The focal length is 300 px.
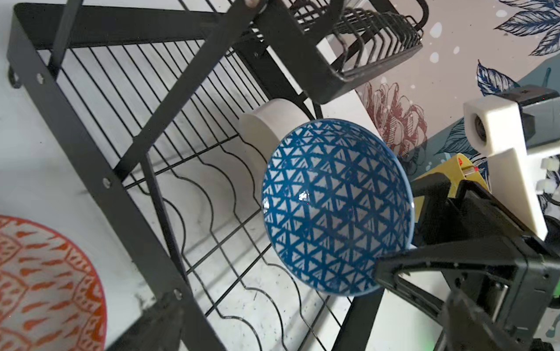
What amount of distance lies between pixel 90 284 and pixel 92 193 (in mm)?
90

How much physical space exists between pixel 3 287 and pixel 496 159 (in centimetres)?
30.9

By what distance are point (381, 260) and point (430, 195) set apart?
8.0 cm

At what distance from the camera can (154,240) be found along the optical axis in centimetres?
23.4

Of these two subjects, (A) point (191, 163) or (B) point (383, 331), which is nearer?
(A) point (191, 163)

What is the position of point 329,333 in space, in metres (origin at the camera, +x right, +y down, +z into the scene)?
(0.062, 0.172, 0.375)

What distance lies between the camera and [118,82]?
34.3cm

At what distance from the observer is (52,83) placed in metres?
0.239

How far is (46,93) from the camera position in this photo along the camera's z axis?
0.249m

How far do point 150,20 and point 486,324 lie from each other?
1.280 ft

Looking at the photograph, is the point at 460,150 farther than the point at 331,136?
Yes

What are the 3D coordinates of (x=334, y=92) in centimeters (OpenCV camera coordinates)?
(2.5, -3.6, 13.0)

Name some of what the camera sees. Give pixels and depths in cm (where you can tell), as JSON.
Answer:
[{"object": "black wire dish rack", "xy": [109, 35]}, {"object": "plain white bowl", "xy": [270, 123], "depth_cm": 31.5}]

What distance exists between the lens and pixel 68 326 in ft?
0.652

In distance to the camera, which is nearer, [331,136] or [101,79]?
[331,136]

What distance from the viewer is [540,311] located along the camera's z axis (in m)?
0.170

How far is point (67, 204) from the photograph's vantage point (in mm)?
275

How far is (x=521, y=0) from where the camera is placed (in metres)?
0.524
